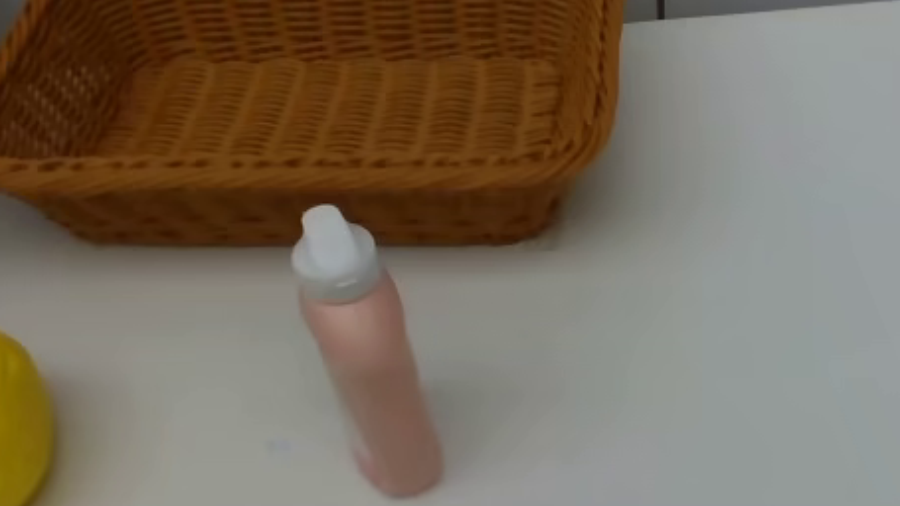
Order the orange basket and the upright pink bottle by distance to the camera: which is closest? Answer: The upright pink bottle.
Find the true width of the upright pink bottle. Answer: Around 0.03 m.
